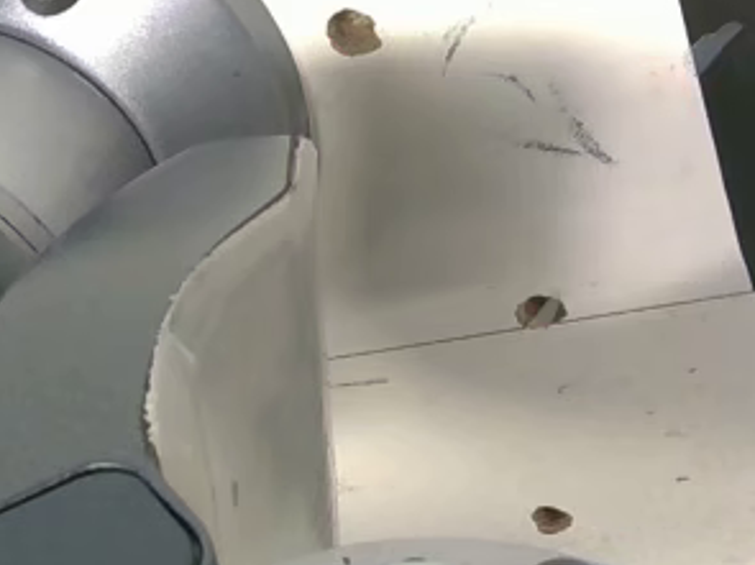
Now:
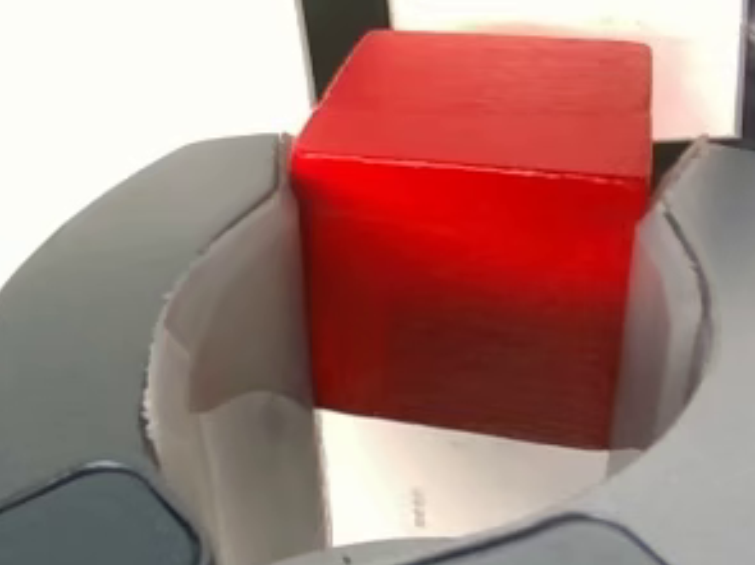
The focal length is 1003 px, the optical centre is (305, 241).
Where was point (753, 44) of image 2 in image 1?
out of view
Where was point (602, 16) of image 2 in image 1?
out of view
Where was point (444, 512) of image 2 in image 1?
out of view
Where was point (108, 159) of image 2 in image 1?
out of view
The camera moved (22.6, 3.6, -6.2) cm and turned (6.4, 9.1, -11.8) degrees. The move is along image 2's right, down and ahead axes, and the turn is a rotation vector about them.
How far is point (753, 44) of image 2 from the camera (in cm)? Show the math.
In image 1: out of view, so can't triangulate
Depth by eye: about 17.5 cm
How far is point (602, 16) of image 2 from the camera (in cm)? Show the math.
In image 1: out of view, so can't triangulate
Depth by eye: about 17.8 cm
